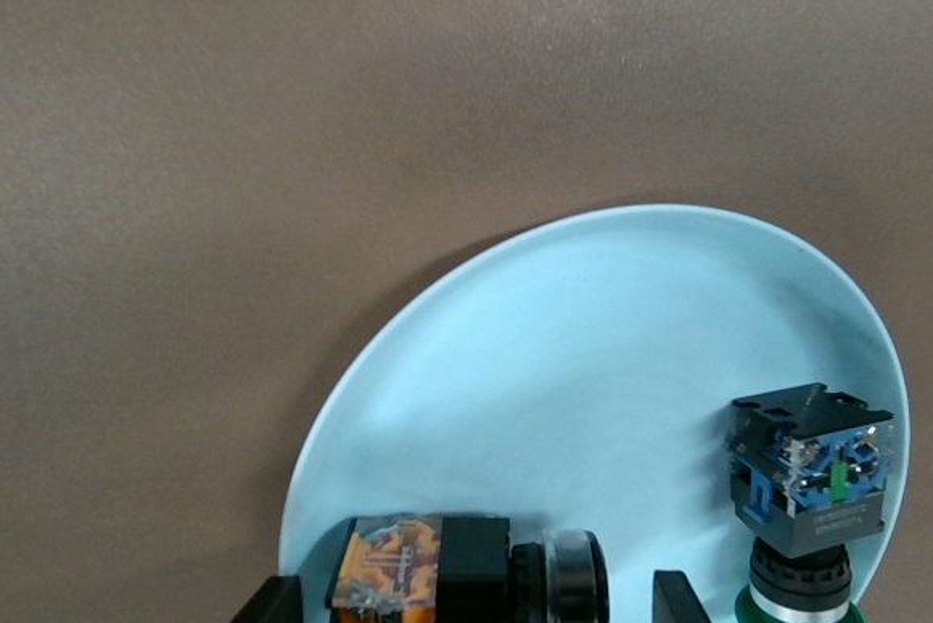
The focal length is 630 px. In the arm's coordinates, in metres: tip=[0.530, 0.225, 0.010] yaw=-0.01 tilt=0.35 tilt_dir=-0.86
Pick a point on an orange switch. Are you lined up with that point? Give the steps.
Orange switch: pixel (422, 599)
Spot straight below the gripper: (480, 587)
Offset right in the picture ≈ -0.016 m
Offset up in the picture ≈ 0.012 m
Picture right, in the arm's axes = (cos(yaw), sin(yaw)) = (cos(-0.01), sin(-0.01)) = (1.000, -0.010)
Picture up, in the arm's axes = (-sin(yaw), cos(yaw)) = (0.010, 1.000)
Move = offset right * picture right + offset up * picture up = -0.016 * (1.000, -0.010) + 0.012 * (0.010, 1.000) = (-0.016, 0.012) m
New position = tip + move = (0.530, 0.225) + (-0.016, 0.012) = (0.514, 0.237) m
Length of the move = sqrt((-0.016)^2 + 0.012^2) = 0.02000 m
Lined up (within 0.02 m)? 0.02000 >= 0.02, so no
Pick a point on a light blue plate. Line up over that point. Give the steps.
Light blue plate: pixel (597, 361)
Spot straight below the gripper: (480, 587)
Offset right in the picture ≈ 0.038 m
Offset up in the picture ≈ 0.052 m
Picture right, in the arm's axes = (cos(yaw), sin(yaw)) = (cos(-0.01), sin(-0.01)) = (1.000, -0.010)
Picture up, in the arm's axes = (-sin(yaw), cos(yaw)) = (0.010, 1.000)
Move = offset right * picture right + offset up * picture up = 0.038 * (1.000, -0.010) + 0.052 * (0.010, 1.000) = (0.039, 0.052) m
New position = tip + move = (0.530, 0.225) + (0.039, 0.052) = (0.569, 0.277) m
Length of the move = sqrt(0.039^2 + 0.052^2) = 0.065 m
Lined up before the move (within 0.02 m)? 0.065 >= 0.02, so no
